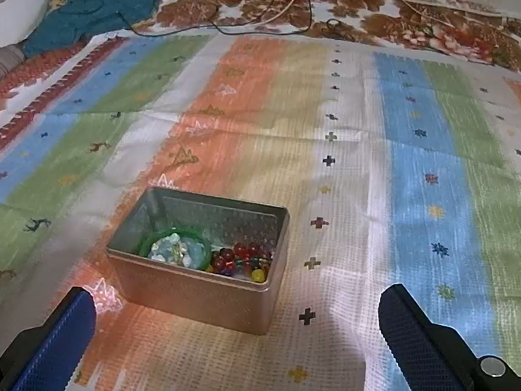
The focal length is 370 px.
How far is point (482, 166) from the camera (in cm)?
45.2
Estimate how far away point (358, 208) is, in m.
0.402
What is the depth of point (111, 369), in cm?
26.3
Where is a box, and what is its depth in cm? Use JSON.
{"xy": [208, 298], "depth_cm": 28.1}
